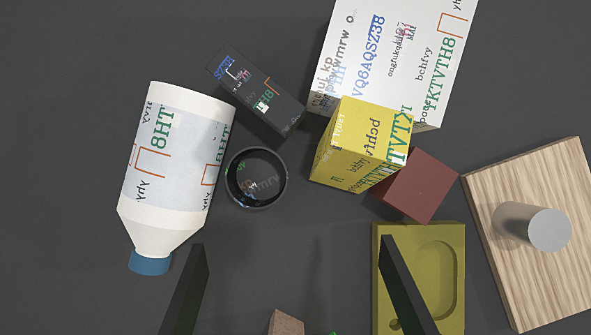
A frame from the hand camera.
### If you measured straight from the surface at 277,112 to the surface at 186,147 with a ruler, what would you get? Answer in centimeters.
7

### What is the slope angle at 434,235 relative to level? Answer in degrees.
0

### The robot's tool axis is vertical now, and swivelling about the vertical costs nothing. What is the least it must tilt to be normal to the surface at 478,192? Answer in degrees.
0

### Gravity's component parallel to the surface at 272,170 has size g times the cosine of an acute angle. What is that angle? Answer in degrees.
90

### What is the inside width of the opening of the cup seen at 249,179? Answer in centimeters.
5

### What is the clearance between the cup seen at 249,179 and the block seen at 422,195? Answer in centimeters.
7

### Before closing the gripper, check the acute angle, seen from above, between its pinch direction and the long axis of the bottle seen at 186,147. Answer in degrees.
72

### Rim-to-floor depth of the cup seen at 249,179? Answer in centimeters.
4

